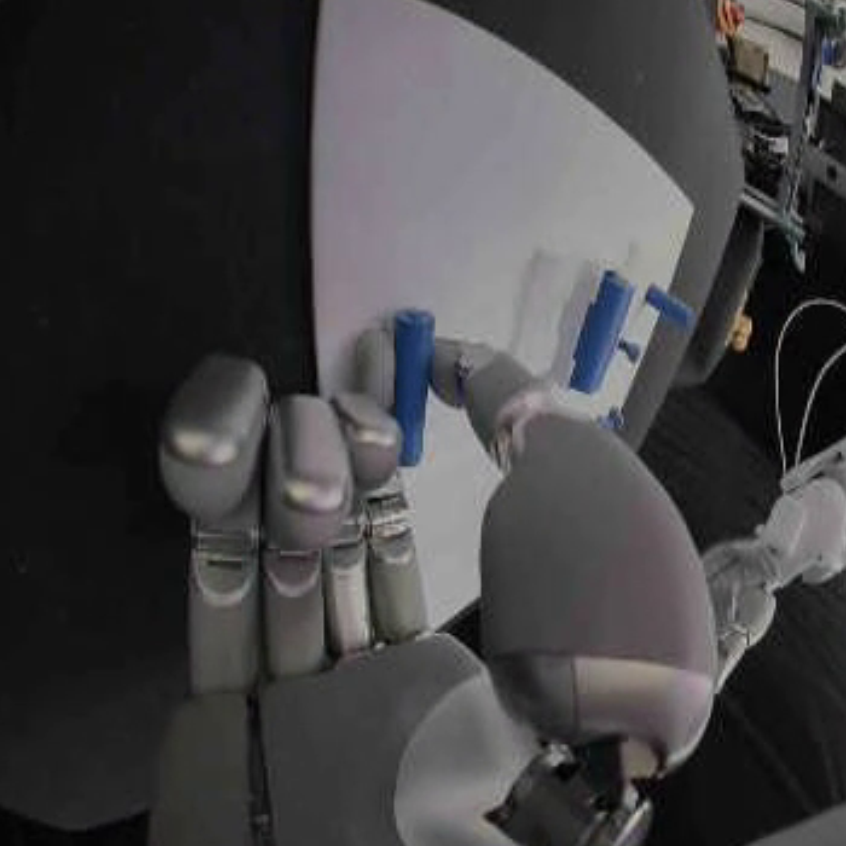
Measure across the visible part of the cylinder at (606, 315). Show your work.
Real size ≈ 6.2 cm
Edge pixels: (581, 392), (621, 273)
Size in the image = √((621 - 581)² + (392 - 273)²) = 126 px
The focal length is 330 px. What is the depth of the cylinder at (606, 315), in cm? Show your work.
Distance from the camera = focal length × real size / size in the image = 330 × 6.2 / 126 = 16.2 cm
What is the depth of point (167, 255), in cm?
6.5
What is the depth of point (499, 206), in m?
0.12
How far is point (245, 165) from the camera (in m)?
0.07
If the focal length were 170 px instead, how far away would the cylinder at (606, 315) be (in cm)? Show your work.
Distance from the camera = focal length × real size / size in the image = 170 × 6.2 / 126 = 8.4 cm
